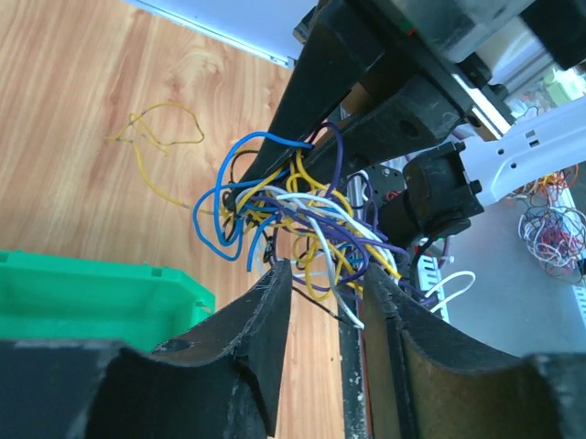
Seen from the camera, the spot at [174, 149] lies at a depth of 16.9 inches.
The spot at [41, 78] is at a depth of 15.7 inches.
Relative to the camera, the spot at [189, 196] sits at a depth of 16.3 inches.
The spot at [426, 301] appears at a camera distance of 19.1 inches.
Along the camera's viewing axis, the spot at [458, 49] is 3.0 inches out.
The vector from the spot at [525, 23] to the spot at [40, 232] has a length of 14.6 inches.
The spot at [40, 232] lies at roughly 13.4 inches from the camera.
